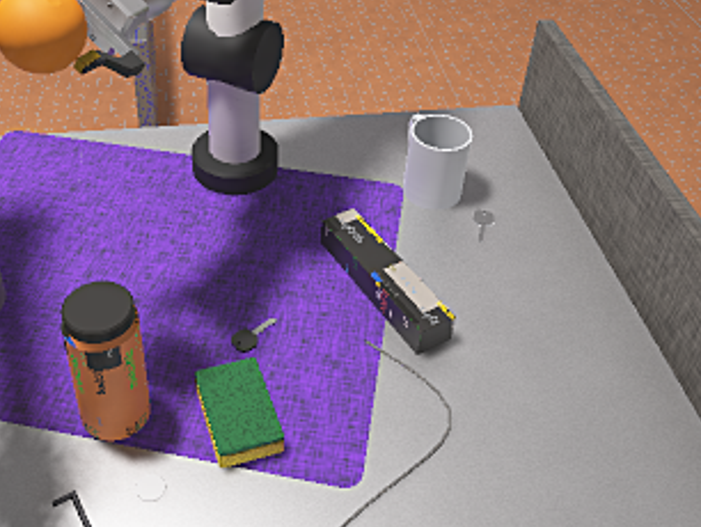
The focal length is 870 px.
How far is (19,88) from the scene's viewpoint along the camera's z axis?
2.482 m

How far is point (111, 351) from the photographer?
2.336 feet

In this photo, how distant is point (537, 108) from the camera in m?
1.189

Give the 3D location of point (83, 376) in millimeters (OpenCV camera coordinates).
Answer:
(-227, 96, 733)

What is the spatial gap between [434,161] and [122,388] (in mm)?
452

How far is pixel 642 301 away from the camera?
976 mm

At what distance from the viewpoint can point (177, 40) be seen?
2728 mm

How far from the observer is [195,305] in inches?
36.41

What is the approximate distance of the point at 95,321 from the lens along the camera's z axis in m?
0.703

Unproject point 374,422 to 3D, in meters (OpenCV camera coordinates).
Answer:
(0.021, 0.148, 0.841)

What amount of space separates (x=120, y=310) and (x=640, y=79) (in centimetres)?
236.3

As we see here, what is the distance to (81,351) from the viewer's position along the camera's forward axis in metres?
0.709

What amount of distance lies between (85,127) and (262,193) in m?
1.485
